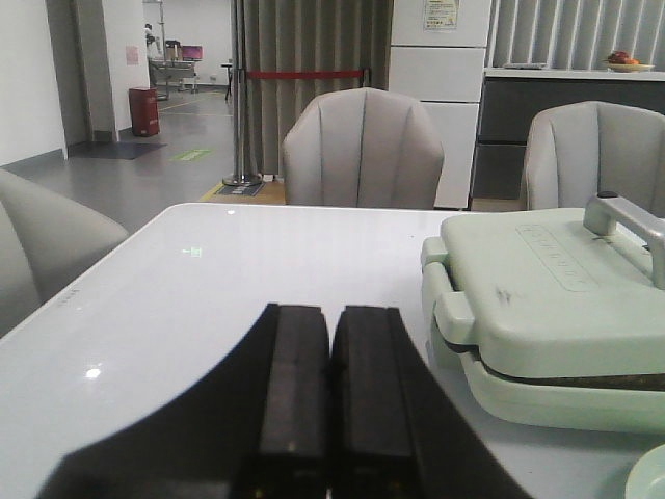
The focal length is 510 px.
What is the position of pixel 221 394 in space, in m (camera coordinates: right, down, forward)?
(-0.017, 0.026, 0.079)

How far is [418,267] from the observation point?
685 millimetres

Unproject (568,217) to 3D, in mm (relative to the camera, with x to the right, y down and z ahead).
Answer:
(237, -9, 517)

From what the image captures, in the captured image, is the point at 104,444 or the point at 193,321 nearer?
the point at 104,444

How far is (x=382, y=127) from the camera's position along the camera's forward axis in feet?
5.322

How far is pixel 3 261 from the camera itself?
0.621m

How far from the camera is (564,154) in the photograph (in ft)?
4.391

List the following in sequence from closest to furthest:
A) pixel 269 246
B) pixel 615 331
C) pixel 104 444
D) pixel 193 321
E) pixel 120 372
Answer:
pixel 104 444 < pixel 615 331 < pixel 120 372 < pixel 193 321 < pixel 269 246

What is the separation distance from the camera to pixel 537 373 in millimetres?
339

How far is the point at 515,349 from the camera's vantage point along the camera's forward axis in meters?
0.339

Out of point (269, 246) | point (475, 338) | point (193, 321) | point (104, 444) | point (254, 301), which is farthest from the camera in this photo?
point (269, 246)

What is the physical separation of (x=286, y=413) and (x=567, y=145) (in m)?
1.426

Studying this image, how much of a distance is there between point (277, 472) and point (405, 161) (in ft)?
5.079

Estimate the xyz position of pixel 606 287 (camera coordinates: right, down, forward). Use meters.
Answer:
(0.202, 0.045, 0.381)

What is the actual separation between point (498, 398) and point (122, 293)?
0.434 meters

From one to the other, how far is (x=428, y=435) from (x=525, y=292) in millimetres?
338

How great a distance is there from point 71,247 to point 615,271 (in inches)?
25.81

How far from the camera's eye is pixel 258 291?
1.990 ft

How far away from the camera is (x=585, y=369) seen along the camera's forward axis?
1.104 ft

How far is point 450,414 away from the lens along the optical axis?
8.0 cm

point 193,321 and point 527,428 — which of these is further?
point 193,321

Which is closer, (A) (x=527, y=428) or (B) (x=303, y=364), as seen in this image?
(B) (x=303, y=364)

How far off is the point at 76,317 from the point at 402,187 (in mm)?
1180
